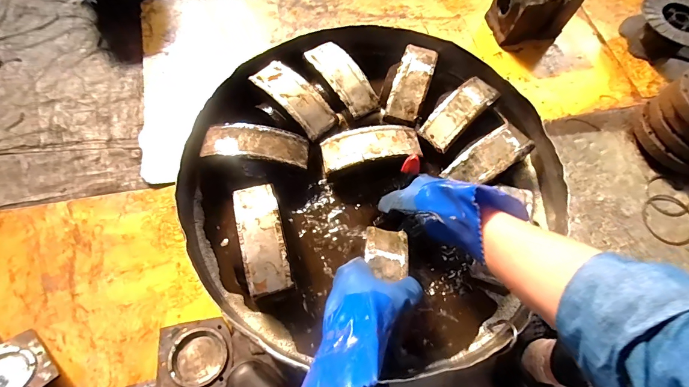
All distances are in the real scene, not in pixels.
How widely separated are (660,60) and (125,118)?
1.678 metres

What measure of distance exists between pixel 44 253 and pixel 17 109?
0.501m

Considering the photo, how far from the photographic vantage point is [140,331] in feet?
2.636

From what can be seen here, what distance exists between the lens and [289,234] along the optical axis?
0.527 m

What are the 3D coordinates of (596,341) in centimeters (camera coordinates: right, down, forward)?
(19.0, 11.1, 25.6)

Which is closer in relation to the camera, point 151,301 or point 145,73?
point 151,301

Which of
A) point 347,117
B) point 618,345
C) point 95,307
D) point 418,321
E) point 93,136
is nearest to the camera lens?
point 618,345

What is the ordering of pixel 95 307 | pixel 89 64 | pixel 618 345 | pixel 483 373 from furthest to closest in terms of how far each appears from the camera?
pixel 89 64 → pixel 95 307 → pixel 483 373 → pixel 618 345

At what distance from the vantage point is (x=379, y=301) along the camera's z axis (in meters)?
0.364

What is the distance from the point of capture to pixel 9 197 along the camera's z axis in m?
0.949

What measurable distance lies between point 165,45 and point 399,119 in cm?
95.0

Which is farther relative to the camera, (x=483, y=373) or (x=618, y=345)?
(x=483, y=373)

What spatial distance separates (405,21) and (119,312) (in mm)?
1205

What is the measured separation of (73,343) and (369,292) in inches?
32.47

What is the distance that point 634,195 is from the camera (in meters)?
0.896

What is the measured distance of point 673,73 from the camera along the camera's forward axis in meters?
1.097

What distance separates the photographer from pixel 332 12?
1.207 m

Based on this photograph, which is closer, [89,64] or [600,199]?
[600,199]

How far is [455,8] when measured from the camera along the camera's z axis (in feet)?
3.948

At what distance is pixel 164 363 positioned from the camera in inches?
28.65

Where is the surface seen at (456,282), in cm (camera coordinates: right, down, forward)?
(16.9, 13.4, 51.1)

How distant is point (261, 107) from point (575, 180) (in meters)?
0.825

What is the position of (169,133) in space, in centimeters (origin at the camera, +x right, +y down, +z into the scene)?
(-51.7, -17.7, 100.3)
